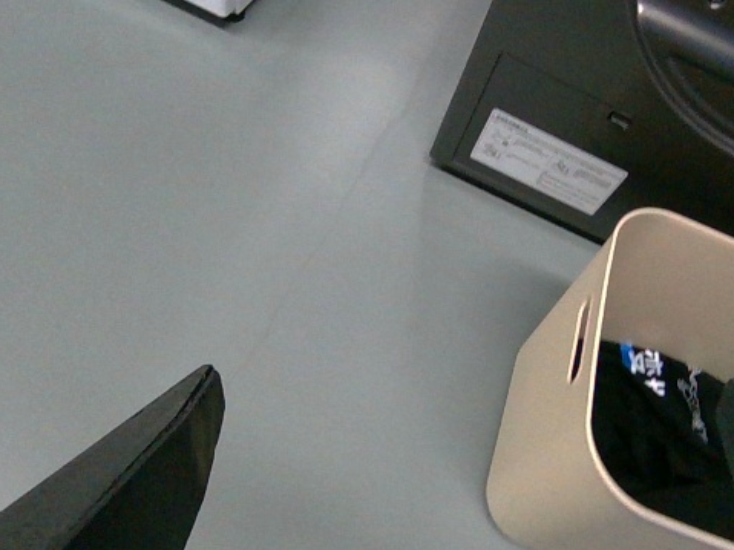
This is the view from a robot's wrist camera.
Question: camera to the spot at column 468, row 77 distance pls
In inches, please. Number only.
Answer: 26.1

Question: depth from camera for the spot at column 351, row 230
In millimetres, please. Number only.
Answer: 698

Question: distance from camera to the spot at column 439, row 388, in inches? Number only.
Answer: 24.2

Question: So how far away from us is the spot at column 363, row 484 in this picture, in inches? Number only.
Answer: 21.8

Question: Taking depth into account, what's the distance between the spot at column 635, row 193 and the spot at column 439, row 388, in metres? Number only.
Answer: 0.318

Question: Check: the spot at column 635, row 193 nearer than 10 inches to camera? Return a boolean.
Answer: false

